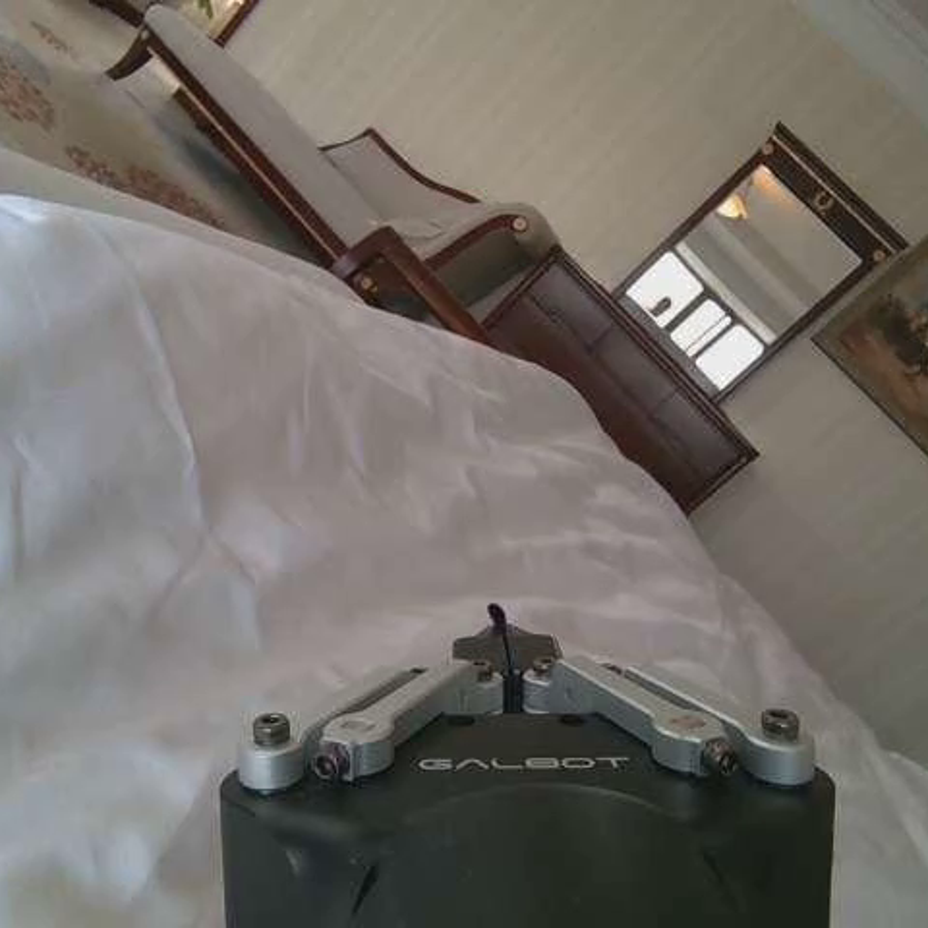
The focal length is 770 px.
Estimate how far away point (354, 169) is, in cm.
351.3
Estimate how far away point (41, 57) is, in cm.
261.7
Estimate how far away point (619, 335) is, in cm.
296.2
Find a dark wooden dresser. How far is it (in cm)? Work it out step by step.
Position in the image: (561, 323)
Edges: (518, 286), (721, 483)
Apparent size = sqrt((721 - 518)**2 + (483 - 286)**2) = 283 px
Actual size ~ 110.3 cm
Distance from the camera = focal length * actual size / apparent size = 770 * 110.3 / 283 = 300.1 cm
